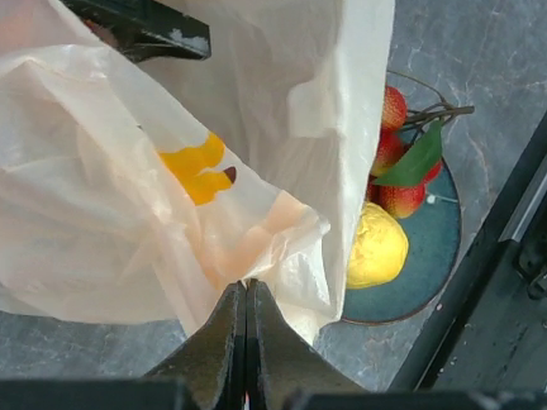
From the camera, how far is the point at (329, 370)?

3.3 inches

farther from camera: the point at (410, 133) or the point at (91, 15)?

the point at (410, 133)

Depth of the point at (407, 343) from the viewer?

18.0 inches

Any idea how far the point at (413, 162) is from the point at (431, 186)?

4.0 inches

